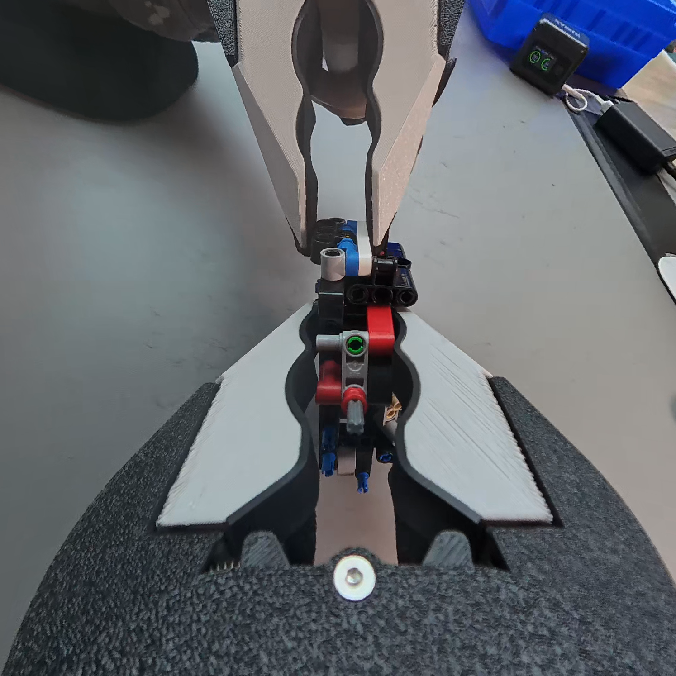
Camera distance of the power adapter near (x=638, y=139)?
456 millimetres

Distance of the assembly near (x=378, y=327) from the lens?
113 millimetres

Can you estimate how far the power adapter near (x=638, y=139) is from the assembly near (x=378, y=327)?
572 millimetres

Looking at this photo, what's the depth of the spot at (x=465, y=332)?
257 millimetres

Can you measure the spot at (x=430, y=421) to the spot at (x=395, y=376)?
29 millimetres

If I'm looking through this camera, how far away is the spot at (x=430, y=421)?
81 millimetres

